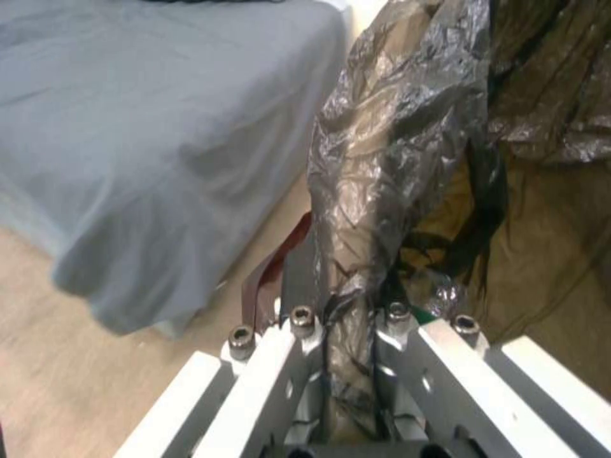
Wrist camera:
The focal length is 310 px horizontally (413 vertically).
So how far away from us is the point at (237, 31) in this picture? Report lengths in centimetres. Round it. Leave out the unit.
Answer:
62
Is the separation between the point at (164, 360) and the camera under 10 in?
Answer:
no
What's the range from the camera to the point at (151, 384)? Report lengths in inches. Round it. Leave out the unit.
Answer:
19
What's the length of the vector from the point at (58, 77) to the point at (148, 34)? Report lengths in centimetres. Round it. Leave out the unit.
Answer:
19
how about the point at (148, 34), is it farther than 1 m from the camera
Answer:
no
